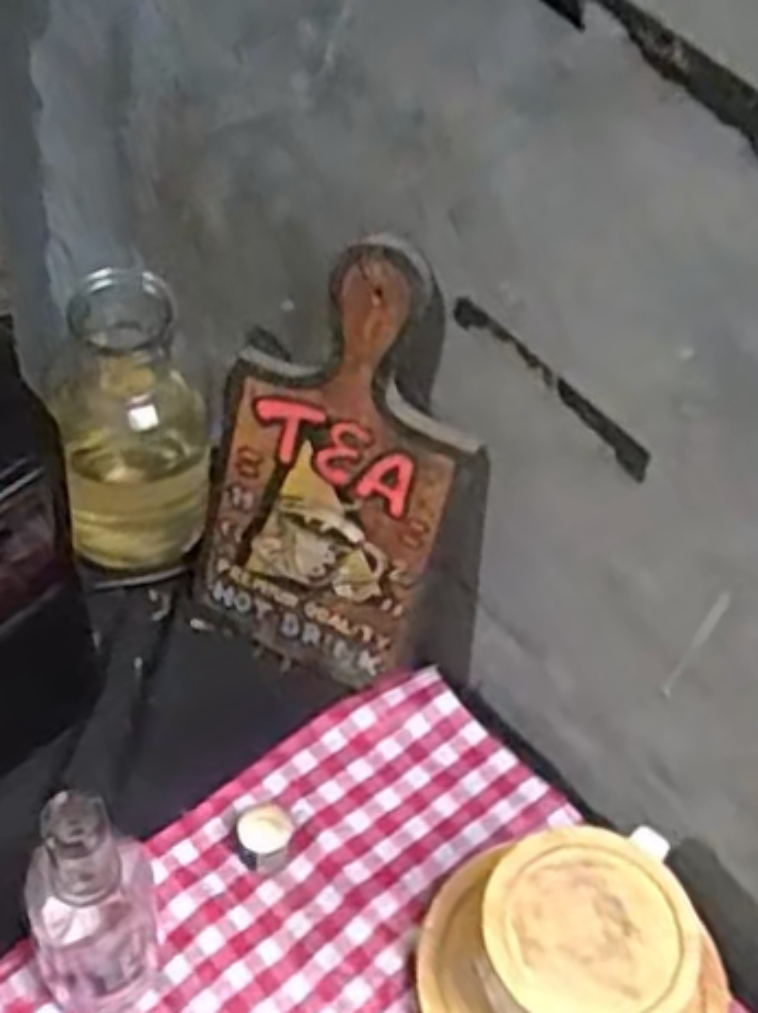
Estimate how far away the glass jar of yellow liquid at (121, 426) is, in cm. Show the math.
Edge pixels: (106, 267), (159, 579)
Real size ≈ 19.5 cm
Size in pixels = sqrt((159 - 106)^2 + (579 - 267)^2) = 316 px
Focal length ≈ 1330 px
Depth = focal length * real size / size in pixels = 1330 * 19.5 / 316 = 82.1 cm
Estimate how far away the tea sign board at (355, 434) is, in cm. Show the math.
Edge pixels: (386, 236), (323, 674)
Real size ≈ 24.9 cm
Size in pixels = sqrt((386 - 323)^2 + (674 - 236)^2) = 443 px
Depth = focal length * real size / size in pixels = 1330 * 24.9 / 443 = 74.8 cm
